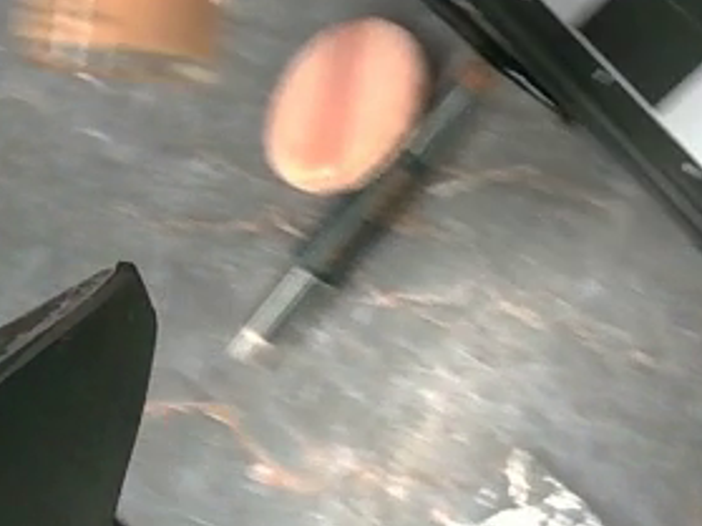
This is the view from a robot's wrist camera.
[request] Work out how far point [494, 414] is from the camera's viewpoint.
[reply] 32.7 cm
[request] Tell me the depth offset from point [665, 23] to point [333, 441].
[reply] 6.7 cm
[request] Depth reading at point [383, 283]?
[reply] 34.7 cm
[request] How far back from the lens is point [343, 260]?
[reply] 34.8 cm
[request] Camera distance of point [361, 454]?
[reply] 34.4 cm
